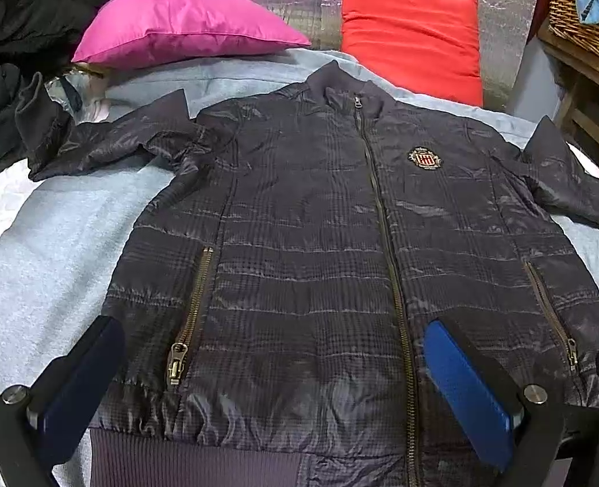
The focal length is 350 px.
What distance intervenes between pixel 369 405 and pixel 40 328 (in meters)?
0.28

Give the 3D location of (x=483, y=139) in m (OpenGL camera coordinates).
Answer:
(0.285, 0.152, -0.469)

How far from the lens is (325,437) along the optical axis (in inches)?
8.08

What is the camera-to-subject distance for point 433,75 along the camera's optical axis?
77.5 cm

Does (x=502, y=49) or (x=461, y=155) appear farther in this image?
(x=502, y=49)

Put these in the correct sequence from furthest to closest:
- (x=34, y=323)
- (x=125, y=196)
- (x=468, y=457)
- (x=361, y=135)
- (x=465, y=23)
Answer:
1. (x=465, y=23)
2. (x=361, y=135)
3. (x=125, y=196)
4. (x=34, y=323)
5. (x=468, y=457)

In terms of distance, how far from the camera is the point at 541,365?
0.786ft

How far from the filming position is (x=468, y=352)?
3.55 inches

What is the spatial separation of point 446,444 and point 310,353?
122mm

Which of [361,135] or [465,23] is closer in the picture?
[361,135]

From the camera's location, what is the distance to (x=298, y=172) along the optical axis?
1.357 feet

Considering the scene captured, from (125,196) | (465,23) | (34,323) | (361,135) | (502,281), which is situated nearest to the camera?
(34,323)

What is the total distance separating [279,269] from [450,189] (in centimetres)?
23.8

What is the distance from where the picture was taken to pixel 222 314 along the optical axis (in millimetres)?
270

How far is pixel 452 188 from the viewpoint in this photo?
0.40m

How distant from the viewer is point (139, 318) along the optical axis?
0.843 feet

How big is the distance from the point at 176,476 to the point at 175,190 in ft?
0.93

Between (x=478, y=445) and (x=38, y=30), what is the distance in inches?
26.54

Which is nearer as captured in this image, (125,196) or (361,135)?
(125,196)

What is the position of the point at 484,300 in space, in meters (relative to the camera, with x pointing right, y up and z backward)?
(0.172, -0.056, -0.293)

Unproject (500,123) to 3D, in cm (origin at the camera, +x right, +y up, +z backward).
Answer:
(46.0, 25.7, -66.6)

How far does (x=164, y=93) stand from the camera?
1.851ft

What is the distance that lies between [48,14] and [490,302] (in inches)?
29.09
